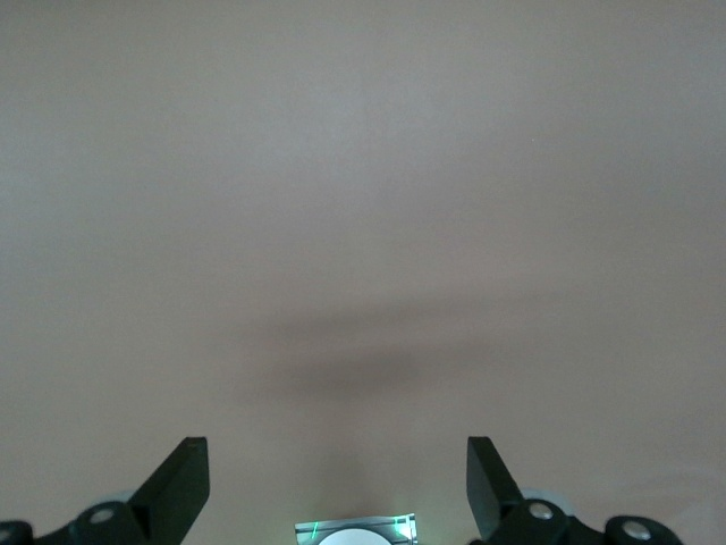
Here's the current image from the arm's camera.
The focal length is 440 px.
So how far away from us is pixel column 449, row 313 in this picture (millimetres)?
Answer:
About 636 mm.
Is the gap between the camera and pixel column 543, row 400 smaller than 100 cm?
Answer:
Yes.
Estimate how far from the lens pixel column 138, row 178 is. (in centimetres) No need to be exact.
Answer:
About 60 cm.
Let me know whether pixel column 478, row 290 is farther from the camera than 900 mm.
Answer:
No.
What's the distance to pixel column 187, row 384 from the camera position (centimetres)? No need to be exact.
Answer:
About 66 cm.
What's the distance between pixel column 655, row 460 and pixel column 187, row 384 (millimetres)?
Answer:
About 729 mm.
